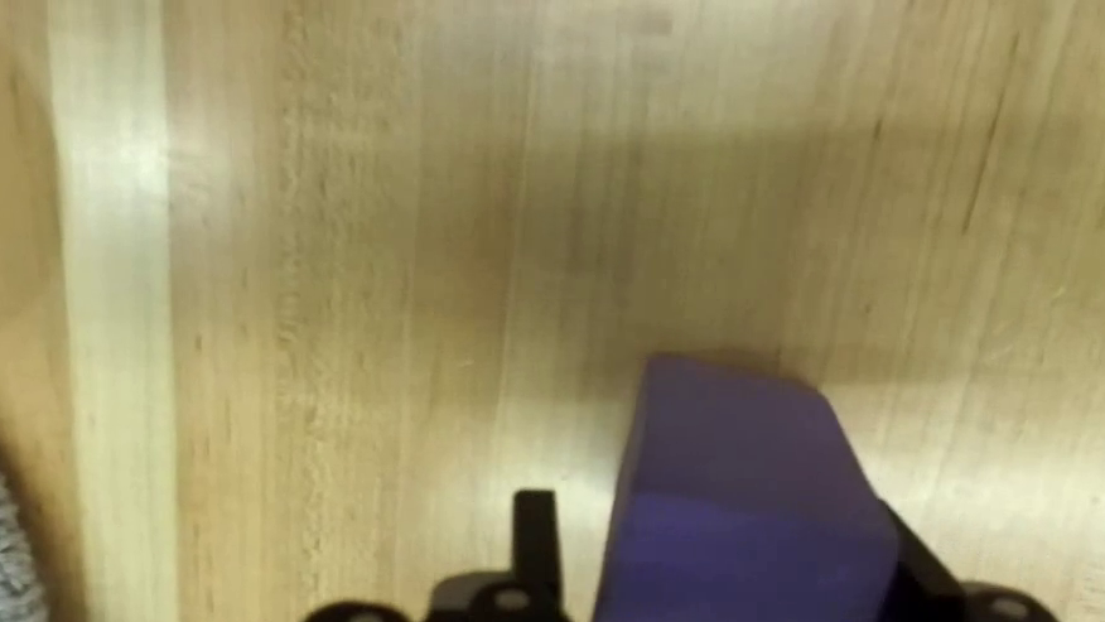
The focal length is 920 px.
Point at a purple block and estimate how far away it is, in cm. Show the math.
Position in the image: (751, 536)
Edge pixels: (611, 523), (885, 587)
Size in the image = √((885 − 611)² + (587 − 523)²) = 281 px
Real size ≈ 3.9 cm
Distance = focal length × real size ÷ size in the image = 920 × 3.9 ÷ 281 = 12.8 cm
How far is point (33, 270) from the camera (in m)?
0.22
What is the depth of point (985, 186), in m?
0.18
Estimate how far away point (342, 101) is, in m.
0.19
